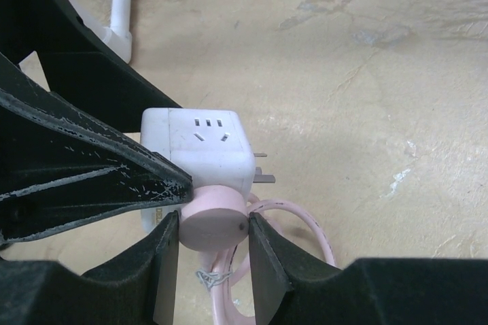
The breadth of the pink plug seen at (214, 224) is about 3cm.
